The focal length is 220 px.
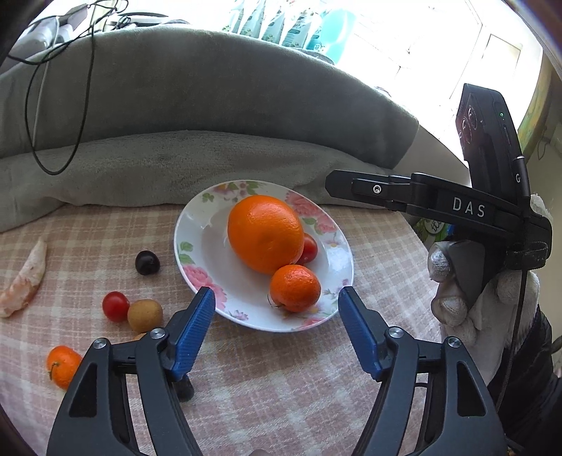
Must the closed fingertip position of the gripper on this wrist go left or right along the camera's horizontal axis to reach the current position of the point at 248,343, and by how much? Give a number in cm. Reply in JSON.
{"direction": "left", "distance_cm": 2.3}

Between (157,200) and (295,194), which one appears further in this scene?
(295,194)

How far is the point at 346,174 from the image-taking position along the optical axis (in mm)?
131

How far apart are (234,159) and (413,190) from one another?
8.30 inches

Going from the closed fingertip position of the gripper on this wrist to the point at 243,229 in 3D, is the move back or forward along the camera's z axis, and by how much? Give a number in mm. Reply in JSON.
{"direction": "forward", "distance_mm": 48}

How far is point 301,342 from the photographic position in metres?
0.18

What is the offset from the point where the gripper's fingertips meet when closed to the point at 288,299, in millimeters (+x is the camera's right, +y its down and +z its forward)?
(9, 16, 27)

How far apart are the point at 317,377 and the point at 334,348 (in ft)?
0.12

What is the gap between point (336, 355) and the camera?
0.579 feet

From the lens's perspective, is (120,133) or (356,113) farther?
(356,113)

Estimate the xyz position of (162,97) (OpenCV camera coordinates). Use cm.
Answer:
(-12.4, -14.8, 17.9)

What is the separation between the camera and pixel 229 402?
0.12 m

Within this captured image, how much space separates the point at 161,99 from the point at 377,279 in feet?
1.13

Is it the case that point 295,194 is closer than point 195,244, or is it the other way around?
point 195,244

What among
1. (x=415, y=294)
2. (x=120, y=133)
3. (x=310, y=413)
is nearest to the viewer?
(x=310, y=413)

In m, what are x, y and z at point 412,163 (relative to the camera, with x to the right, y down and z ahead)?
(0.319, -0.160, 0.415)

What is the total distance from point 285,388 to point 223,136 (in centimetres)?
26.8

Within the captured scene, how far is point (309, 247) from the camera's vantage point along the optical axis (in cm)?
21.8

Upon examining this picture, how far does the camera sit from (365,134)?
0.31 m

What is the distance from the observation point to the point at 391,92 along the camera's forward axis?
1.05m

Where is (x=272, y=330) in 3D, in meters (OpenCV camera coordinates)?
(-0.003, 0.071, 0.145)

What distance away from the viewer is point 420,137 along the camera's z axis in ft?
1.18

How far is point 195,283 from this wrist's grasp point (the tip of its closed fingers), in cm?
6.5

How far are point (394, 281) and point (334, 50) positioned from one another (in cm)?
58.8

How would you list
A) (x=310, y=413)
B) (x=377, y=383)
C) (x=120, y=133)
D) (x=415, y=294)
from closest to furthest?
(x=310, y=413)
(x=377, y=383)
(x=120, y=133)
(x=415, y=294)

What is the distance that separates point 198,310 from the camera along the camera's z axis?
0.309 feet

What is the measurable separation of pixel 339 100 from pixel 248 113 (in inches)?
5.12
